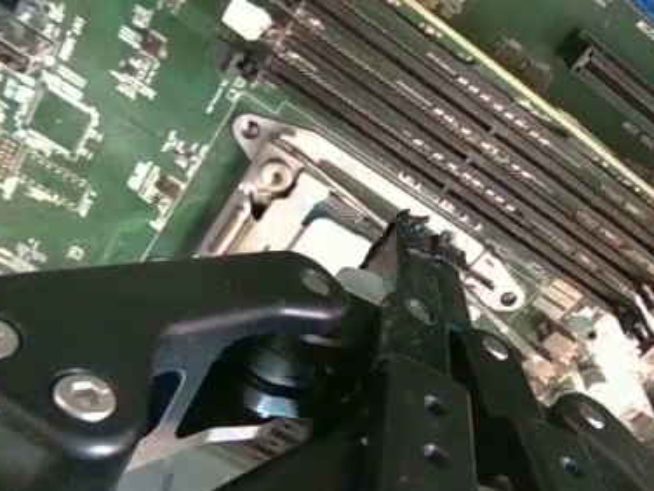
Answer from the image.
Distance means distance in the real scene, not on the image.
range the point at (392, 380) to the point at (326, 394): 23 millimeters
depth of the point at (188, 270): 99 millimeters
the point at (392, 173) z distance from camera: 197 millimeters
